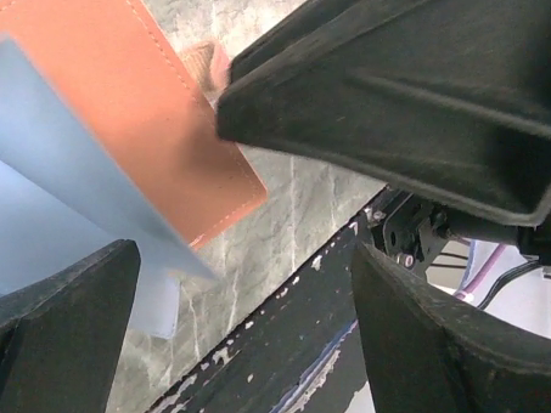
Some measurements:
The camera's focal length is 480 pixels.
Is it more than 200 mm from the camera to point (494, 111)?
No.

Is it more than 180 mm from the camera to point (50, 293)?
No.

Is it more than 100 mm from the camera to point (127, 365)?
Yes.

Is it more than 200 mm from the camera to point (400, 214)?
Yes.

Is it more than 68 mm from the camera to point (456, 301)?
Yes.

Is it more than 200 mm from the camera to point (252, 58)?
No.

